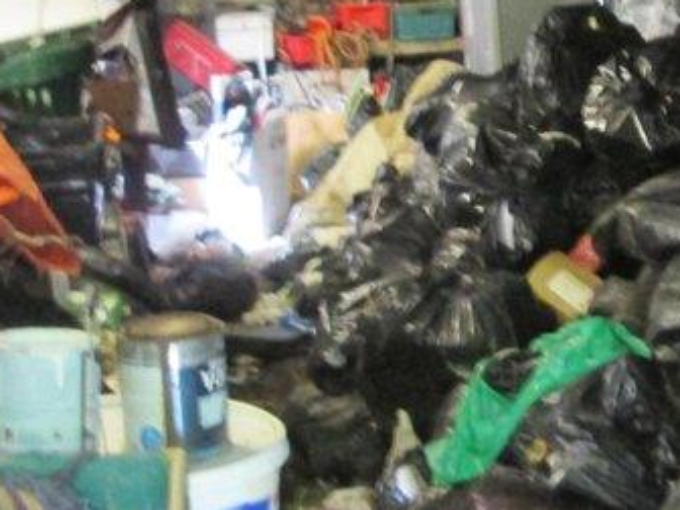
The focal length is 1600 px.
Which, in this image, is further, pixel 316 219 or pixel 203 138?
pixel 203 138

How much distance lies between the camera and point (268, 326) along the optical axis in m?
5.59

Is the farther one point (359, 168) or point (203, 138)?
point (203, 138)

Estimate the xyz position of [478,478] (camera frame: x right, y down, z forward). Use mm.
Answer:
(305, 494, 3525)

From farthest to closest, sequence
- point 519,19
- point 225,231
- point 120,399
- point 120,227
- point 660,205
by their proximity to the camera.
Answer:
point 225,231 → point 519,19 → point 120,227 → point 660,205 → point 120,399

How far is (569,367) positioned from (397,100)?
15.0ft

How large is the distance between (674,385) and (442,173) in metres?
1.74

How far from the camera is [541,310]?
175 inches

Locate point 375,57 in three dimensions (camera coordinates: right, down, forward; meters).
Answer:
(0.21, -1.13, 9.28)

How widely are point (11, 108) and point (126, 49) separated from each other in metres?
1.31

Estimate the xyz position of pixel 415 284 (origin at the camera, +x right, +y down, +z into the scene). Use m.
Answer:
(0.22, 0.08, 4.62)

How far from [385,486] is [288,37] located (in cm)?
547

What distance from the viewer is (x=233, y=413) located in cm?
250

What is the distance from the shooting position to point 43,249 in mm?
3617

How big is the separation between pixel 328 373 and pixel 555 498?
140 cm

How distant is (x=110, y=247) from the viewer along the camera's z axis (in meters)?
4.86

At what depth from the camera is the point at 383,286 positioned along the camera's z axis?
465 cm

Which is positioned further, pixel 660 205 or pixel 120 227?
pixel 120 227

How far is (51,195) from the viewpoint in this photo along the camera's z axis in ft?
14.2

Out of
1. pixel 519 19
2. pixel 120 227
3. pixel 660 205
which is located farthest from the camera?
pixel 519 19

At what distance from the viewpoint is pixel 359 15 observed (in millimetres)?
9163

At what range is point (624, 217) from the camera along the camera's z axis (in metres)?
4.16

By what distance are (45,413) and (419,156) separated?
12.4ft
